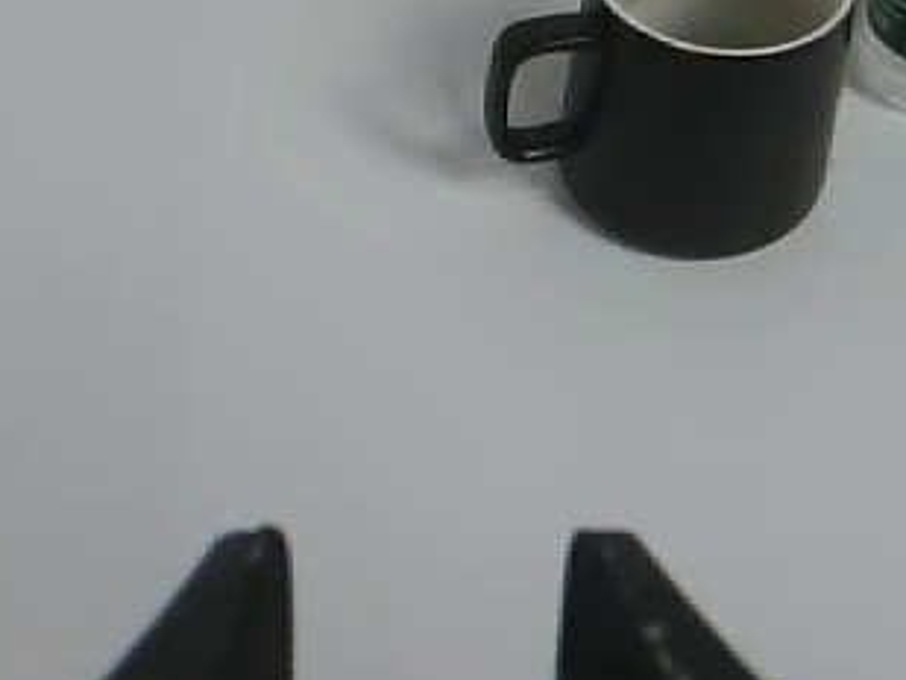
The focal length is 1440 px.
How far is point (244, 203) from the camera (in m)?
0.500
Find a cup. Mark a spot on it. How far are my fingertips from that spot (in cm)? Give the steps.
Where the fingertips would meet: pixel (423, 674), depth: about 12.0 cm
Cup: pixel (687, 139), depth: about 44.5 cm
Ahead = object depth - fingertip depth = 44.5 - 12.0 = 32.5 cm
Right of the fingertips: about 8.9 cm
Down from the fingertips: about -6.9 cm
Total distance = sqrt(ahead^2 + right^2 + down^2) = sqrt(32.5^2 + 8.9^2 + (-6.9)^2) = 34.4 cm
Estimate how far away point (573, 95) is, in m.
0.474
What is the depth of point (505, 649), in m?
0.384
